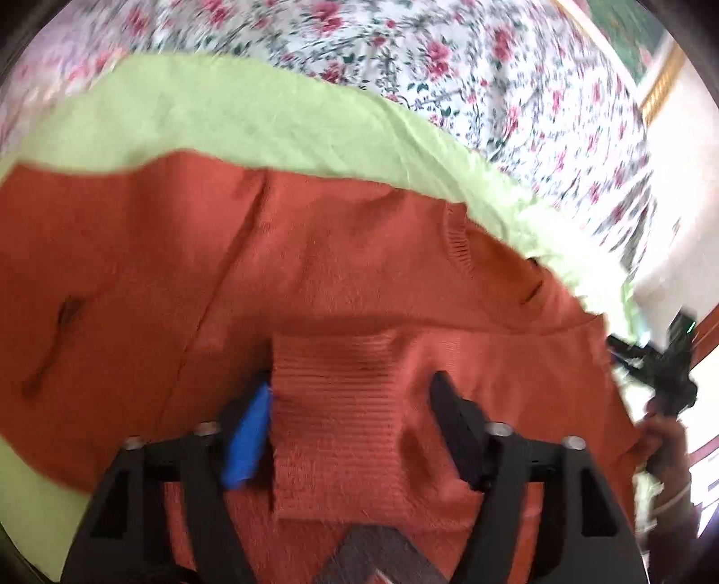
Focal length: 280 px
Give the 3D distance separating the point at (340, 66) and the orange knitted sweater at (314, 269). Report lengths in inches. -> I'd say 11.5 inches.
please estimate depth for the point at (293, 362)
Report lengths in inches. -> Depth: 4.3 inches.
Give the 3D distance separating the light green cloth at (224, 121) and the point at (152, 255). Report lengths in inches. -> It's about 6.1 inches.
